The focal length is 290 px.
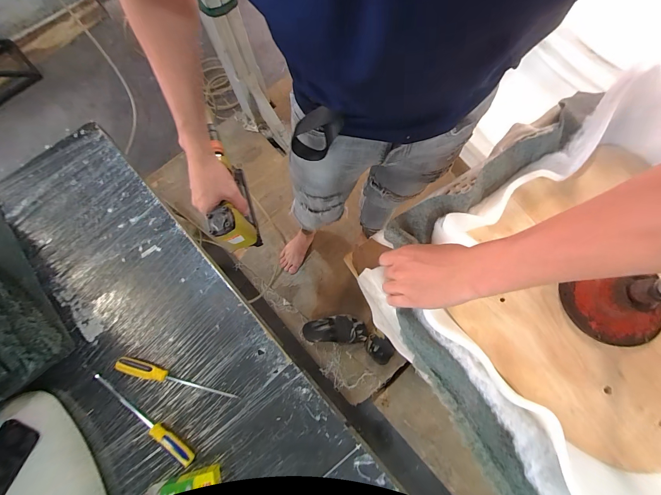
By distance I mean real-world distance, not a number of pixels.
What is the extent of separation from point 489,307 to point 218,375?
0.594m

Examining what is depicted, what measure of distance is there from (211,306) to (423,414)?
3.294ft

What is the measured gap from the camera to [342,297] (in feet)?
3.815

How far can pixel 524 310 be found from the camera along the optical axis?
0.433 m

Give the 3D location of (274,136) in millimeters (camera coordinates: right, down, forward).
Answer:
(-271, -542, 1412)

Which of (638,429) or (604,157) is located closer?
(638,429)

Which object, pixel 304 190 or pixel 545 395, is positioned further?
pixel 304 190

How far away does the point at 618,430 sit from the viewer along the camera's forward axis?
39.3cm

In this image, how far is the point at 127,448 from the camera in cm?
64.3

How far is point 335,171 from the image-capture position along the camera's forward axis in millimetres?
530

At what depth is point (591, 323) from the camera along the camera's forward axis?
419mm

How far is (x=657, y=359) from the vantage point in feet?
1.350

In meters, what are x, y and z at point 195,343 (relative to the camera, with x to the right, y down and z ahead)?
(-0.324, 0.231, 0.695)

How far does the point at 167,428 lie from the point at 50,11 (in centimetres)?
265.2

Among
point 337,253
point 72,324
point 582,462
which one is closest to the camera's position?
point 582,462

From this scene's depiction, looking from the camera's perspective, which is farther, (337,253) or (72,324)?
(337,253)

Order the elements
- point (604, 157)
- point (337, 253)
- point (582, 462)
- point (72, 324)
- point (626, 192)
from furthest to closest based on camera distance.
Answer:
point (337, 253) > point (72, 324) > point (604, 157) > point (582, 462) > point (626, 192)

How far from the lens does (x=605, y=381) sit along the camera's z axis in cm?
40.5

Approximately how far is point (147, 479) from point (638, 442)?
869 millimetres

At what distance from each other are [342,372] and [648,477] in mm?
981

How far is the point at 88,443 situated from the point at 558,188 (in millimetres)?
1078

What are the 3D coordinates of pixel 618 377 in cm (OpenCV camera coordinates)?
(40.1, 18.1, 40.4)

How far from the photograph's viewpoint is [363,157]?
49.6 cm
